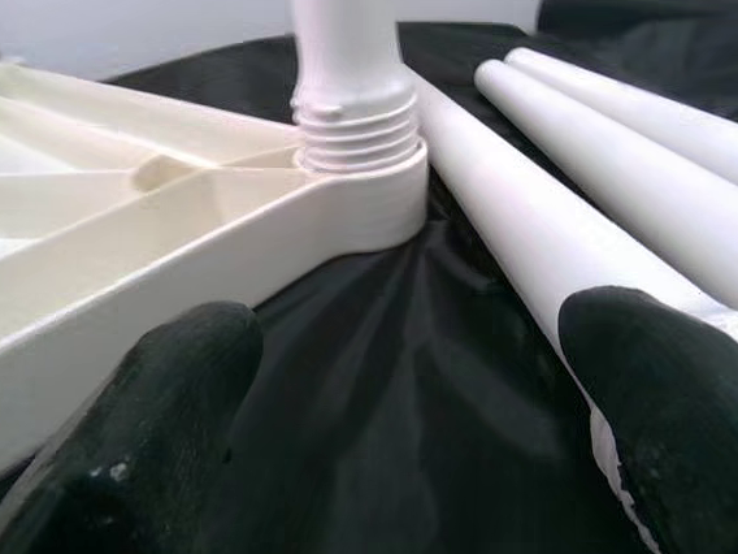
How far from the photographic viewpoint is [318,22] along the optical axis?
169 mm

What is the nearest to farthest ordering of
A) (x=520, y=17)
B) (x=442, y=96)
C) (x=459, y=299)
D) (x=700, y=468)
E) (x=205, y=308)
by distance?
(x=700, y=468) → (x=205, y=308) → (x=459, y=299) → (x=442, y=96) → (x=520, y=17)

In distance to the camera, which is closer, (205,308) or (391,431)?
(205,308)

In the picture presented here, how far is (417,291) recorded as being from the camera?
180 mm

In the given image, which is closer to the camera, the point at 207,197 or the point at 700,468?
the point at 700,468

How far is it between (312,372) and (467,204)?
89mm

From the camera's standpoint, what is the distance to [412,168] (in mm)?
190

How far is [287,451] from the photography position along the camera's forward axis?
0.127 metres

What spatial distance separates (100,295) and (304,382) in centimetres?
5.8

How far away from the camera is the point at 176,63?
47.5 cm

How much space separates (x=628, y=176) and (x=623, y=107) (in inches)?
3.11

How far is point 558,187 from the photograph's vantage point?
17.4cm

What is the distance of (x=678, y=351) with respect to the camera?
71 millimetres

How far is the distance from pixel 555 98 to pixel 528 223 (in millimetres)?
129

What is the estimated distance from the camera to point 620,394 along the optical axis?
0.266 feet

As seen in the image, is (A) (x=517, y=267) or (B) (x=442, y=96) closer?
(A) (x=517, y=267)

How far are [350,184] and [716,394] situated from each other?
0.452 ft

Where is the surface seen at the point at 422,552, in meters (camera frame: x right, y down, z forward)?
(0.011, 0.055, 0.107)

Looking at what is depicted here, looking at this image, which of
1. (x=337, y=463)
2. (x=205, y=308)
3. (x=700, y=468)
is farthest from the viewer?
(x=337, y=463)

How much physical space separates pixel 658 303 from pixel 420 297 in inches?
3.89

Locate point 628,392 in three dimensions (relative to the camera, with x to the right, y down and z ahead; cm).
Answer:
(3.9, 1.7, 7.9)

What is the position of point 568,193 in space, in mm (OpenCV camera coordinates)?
(65, -27, 171)

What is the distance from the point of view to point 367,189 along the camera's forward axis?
0.610 ft
